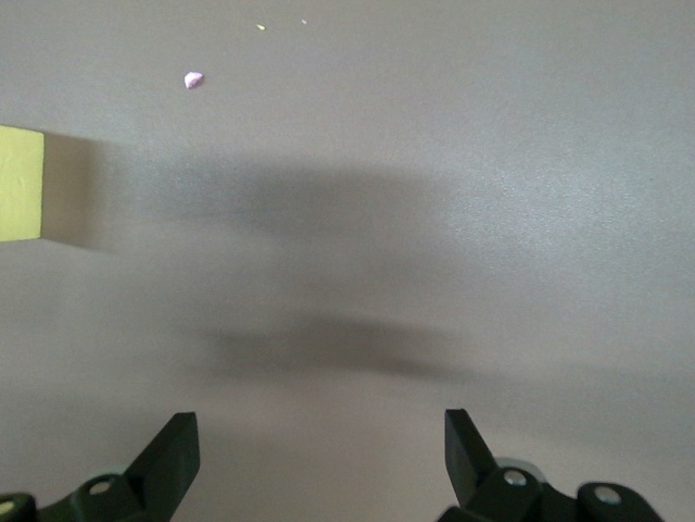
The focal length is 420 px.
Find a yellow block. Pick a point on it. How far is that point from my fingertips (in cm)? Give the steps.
Where the fingertips would meet: at (322, 416), depth ≈ 16.4 cm
Yellow block: at (20, 146), depth ≈ 23.3 cm
Forward = object depth − fingertip depth = 23.3 − 16.4 = 6.9 cm
Right of the fingertips ≈ -17.4 cm
Down from the fingertips ≈ -12.5 cm
Straight-line distance = √(forward² + right² + down²) = √(6.9² + (-17.4)² + (-12.5)²) = 22.5 cm
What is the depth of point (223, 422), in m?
0.253
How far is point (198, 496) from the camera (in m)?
0.264
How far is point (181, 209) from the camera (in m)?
0.239
